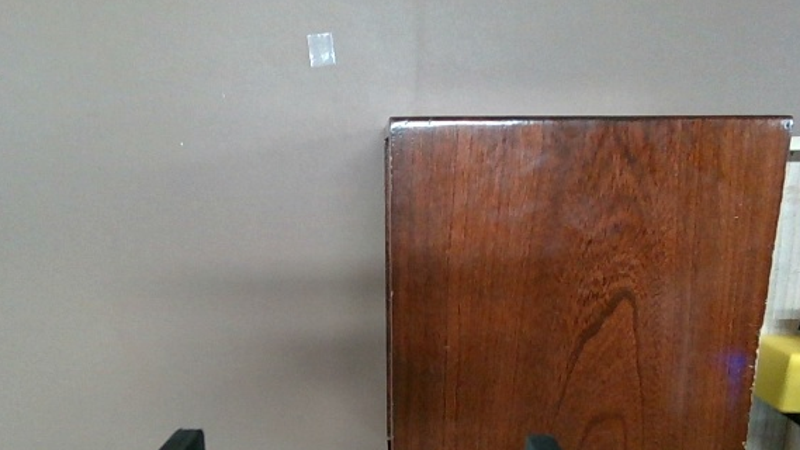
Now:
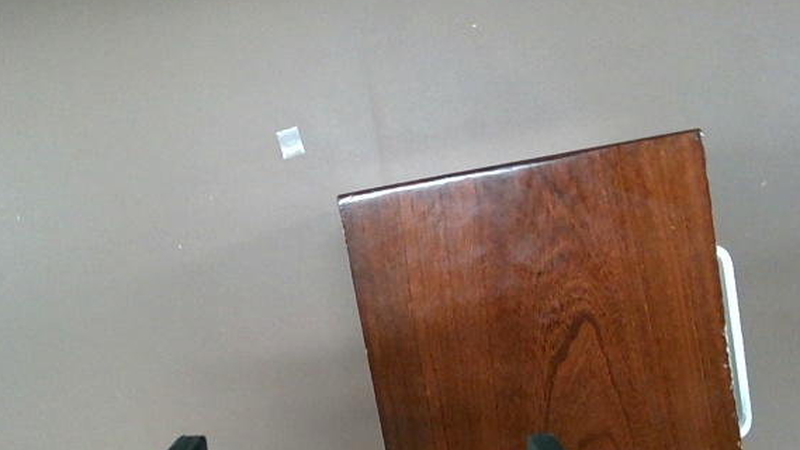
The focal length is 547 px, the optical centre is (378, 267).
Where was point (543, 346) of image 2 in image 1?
[576, 318]
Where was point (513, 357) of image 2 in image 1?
[544, 324]
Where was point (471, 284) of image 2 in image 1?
[517, 241]
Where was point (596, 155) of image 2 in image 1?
[678, 125]
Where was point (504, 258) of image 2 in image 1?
[556, 218]
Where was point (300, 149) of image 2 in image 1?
[330, 59]
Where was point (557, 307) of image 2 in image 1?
[600, 280]
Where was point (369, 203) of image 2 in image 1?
[424, 132]
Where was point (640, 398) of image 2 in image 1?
[660, 385]
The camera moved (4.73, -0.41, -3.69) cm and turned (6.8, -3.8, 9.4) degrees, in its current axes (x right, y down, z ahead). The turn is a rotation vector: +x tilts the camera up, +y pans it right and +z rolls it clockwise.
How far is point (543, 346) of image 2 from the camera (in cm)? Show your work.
Same point in image 1: (576, 318)
Lens distortion: small
Corrected for the turn = (576, 318) rotated by (-6.8, 3.8, -9.4) degrees = (633, 349)
Parallax in x = 633 − 543 = 90 px
Pixels from centre = 633 − 378 = 255 px
Depth = (focal length × move right − pixels from centre × move ahead) ÷ parallax = (547 × 4.73 − 255 × (-3.69)) ÷ 90 = (2587.31 − (-940.95)) ÷ 90 = 3528.26 ÷ 90 = 39.2 cm
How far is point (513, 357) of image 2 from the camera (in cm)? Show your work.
Same point in image 1: (544, 324)
Lens distortion: small
Corrected for the turn = (544, 324) rotated by (-6.8, 3.8, -9.4) degrees = (600, 360)
Parallax in x = 600 − 513 = 87 px
Pixels from centre = 600 − 378 = 222 px
Depth = (focal length × move right − pixels from centre × move ahead) ÷ parallax = (547 × 4.73 − 222 × (-3.69)) ÷ 87 = (2587.31 − (-819.18)) ÷ 87 = 3406.49 ÷ 87 = 39.2 cm
